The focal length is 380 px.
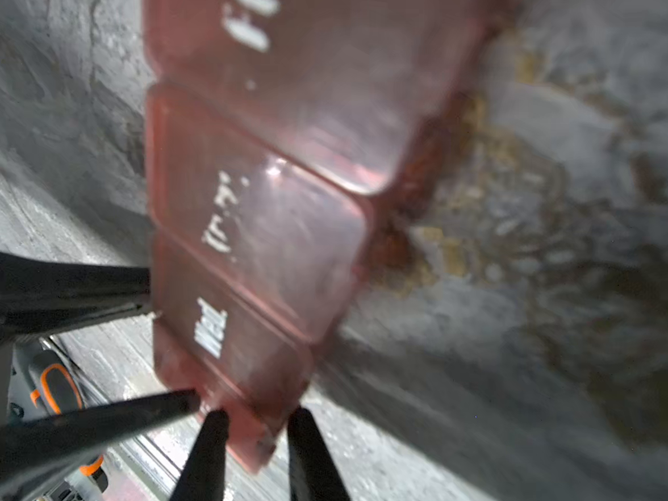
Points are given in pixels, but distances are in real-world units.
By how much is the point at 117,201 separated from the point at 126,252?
2.2 centimetres

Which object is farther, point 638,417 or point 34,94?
point 34,94

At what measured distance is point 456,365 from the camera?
8.0 centimetres

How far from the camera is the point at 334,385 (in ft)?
0.339

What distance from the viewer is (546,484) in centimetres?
8.4

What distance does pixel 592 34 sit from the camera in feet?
0.154

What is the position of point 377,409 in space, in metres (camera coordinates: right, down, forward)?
(0.009, 0.035, 0.099)

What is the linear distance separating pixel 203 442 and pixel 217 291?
29mm

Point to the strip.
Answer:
(264, 236)

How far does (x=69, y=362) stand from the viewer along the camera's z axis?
0.846ft

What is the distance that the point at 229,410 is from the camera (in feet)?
0.326

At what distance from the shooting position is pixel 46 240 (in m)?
0.172

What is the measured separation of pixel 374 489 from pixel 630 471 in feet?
0.208

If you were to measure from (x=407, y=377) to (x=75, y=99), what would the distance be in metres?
0.117

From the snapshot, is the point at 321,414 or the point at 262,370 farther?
the point at 321,414

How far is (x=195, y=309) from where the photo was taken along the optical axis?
3.42 inches

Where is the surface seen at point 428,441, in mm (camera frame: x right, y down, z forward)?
(20, 39, 95)

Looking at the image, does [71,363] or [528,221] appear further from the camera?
[71,363]
